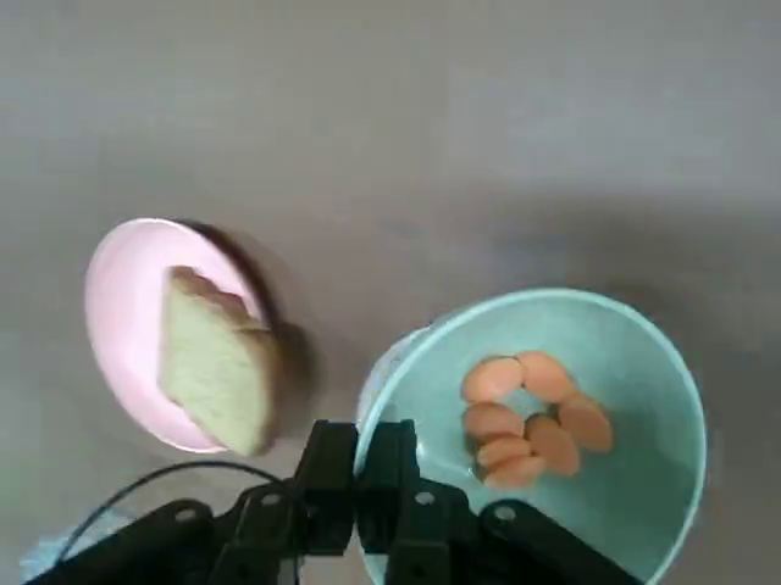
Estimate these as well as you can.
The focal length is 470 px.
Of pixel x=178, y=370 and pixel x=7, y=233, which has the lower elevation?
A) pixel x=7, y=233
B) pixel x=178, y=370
A

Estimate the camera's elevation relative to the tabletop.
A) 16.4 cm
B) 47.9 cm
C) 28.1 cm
C

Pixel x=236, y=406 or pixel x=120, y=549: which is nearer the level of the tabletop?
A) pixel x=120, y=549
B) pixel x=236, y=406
B

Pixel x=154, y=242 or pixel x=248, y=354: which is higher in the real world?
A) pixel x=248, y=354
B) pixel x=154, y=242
A

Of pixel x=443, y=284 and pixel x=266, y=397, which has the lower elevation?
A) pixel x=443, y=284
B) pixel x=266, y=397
A

